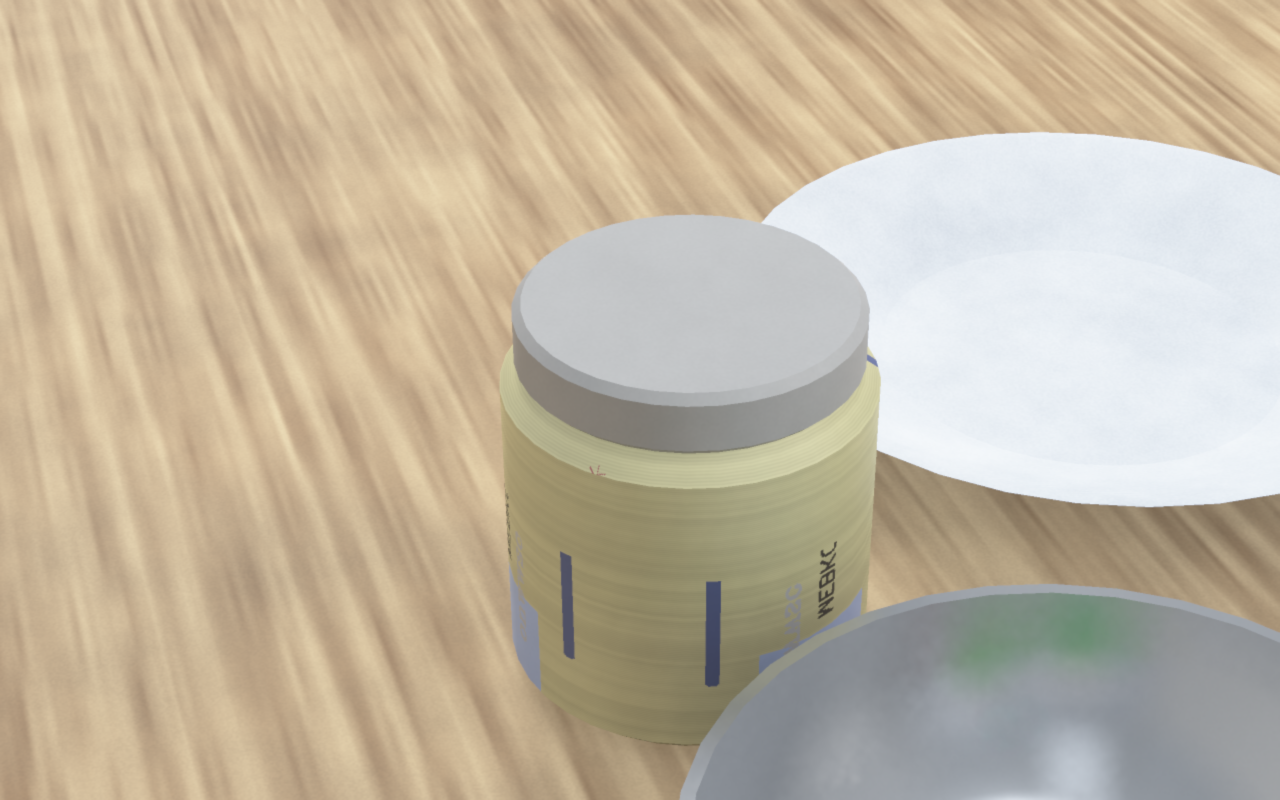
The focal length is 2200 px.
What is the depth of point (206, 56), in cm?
80.0
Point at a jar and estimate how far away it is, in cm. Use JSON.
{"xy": [683, 465], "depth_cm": 45.0}
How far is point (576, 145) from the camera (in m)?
0.740
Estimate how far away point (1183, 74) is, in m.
0.781
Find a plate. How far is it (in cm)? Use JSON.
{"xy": [1066, 312], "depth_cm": 64.1}
